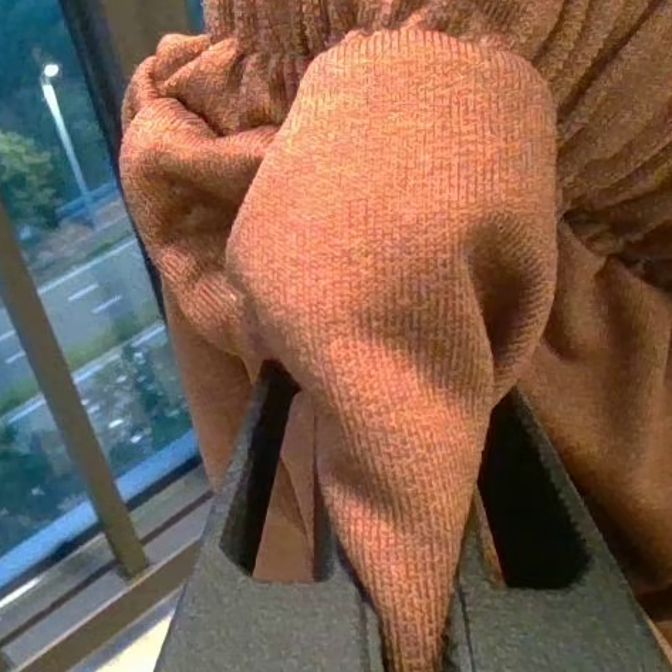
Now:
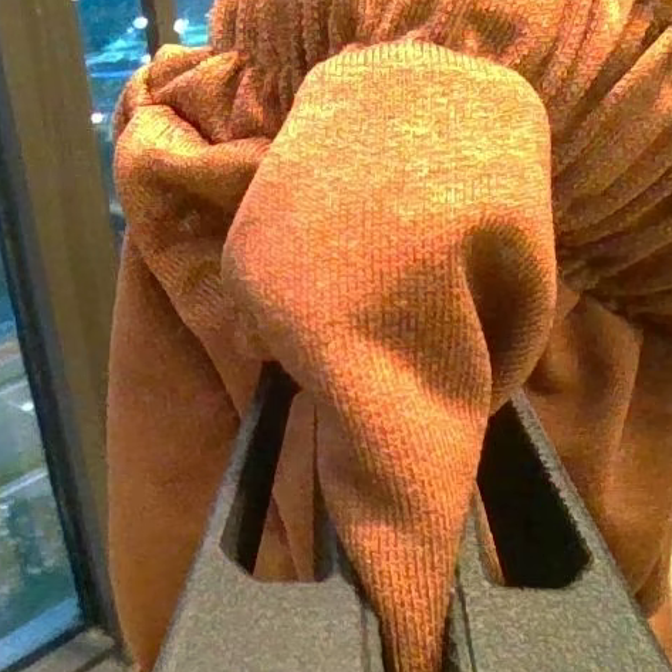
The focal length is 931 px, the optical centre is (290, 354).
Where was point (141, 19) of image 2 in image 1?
out of view
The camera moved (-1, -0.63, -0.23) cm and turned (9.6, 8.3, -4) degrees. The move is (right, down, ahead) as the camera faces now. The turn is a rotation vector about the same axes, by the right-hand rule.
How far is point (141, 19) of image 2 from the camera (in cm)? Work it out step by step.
Match in image 1: out of view, so can't triangulate
Estimated depth ≈ 74.3 cm
